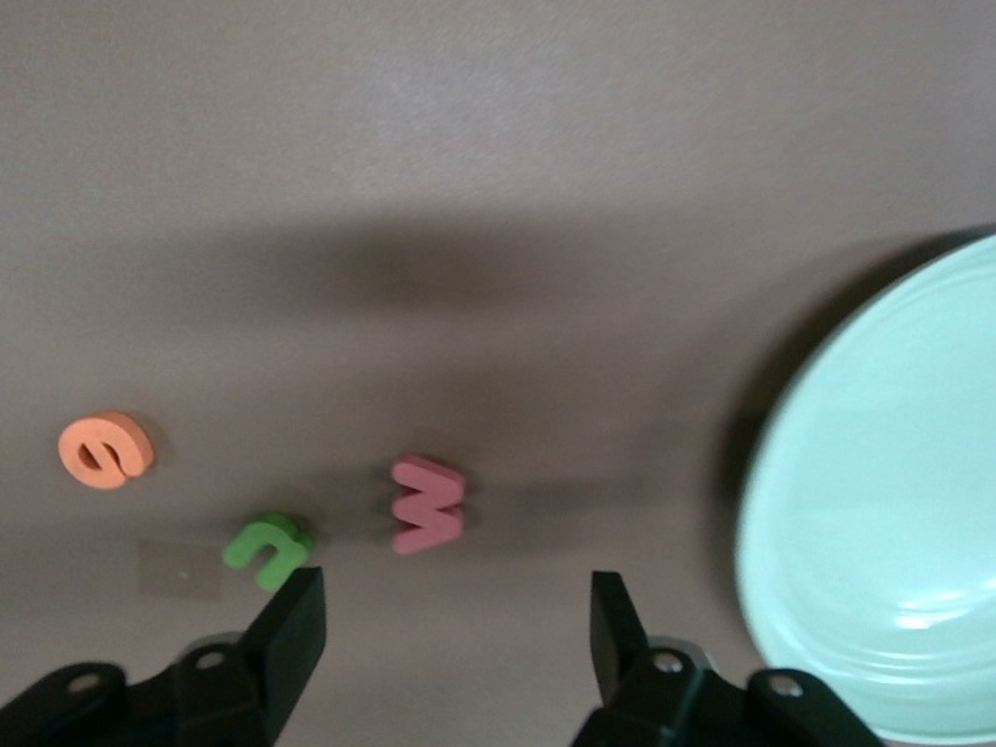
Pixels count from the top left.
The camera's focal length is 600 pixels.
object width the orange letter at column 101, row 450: 0.03m
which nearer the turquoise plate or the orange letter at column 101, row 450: The orange letter
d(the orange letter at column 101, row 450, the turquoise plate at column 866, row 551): 0.28m
